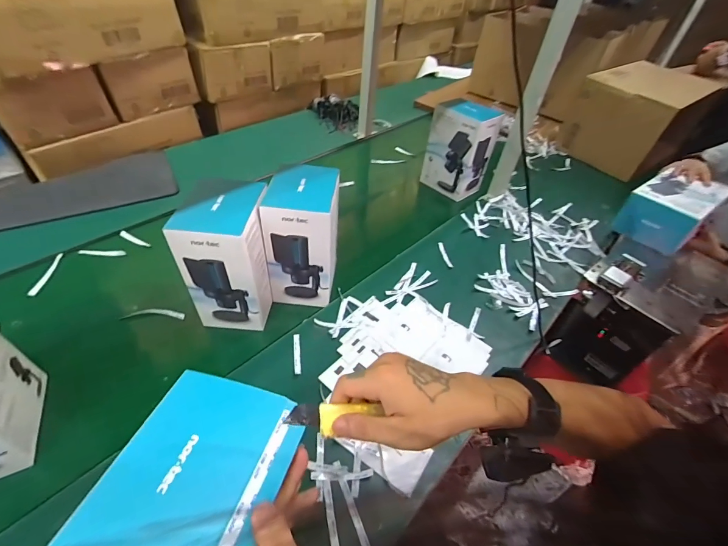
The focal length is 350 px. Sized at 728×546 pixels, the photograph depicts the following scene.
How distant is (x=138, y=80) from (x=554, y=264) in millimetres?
1291

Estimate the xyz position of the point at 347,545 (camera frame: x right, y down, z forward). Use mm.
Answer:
(-21, 344, 439)

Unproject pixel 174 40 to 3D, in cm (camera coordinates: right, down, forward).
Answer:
(-56.7, -69.6, 103.9)

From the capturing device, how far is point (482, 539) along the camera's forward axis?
1008 millimetres

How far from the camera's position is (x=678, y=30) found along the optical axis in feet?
5.19

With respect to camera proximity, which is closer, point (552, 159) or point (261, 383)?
point (261, 383)

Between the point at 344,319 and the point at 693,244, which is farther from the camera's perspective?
the point at 693,244

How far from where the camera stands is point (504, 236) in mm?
918

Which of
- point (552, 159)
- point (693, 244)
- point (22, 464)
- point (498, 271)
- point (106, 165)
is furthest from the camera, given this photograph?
point (552, 159)

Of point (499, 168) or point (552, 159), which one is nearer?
point (499, 168)

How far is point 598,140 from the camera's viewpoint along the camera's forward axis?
1.19 meters

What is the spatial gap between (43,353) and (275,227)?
48.2 centimetres

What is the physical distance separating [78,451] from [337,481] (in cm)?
48.1

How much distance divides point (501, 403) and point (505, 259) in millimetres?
609

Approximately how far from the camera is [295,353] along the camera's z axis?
0.63 m

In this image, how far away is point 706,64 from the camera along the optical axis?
48.14 inches

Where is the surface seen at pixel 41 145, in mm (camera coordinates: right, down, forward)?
(-905, -356, 973)

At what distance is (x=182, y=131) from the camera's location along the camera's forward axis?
4.003 feet

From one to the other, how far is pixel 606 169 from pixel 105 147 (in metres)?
1.65

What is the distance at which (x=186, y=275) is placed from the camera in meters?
0.56

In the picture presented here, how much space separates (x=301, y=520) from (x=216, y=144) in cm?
116.5

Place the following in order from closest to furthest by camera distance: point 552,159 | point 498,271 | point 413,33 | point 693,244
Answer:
point 498,271, point 693,244, point 552,159, point 413,33

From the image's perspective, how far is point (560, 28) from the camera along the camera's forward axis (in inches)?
28.67
